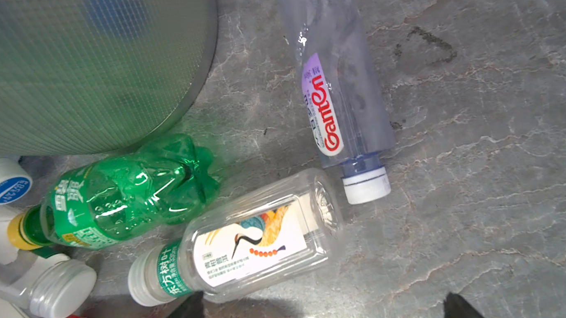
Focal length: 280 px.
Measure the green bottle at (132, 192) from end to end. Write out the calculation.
Actual size: about 16.0 cm
Edge pixels: (8, 234), (207, 168)
Size in pixels = sqrt((207 - 8)^2 + (234 - 168)^2) = 210 px
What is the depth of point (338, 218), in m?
0.218
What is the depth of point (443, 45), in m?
0.227
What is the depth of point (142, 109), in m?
0.207
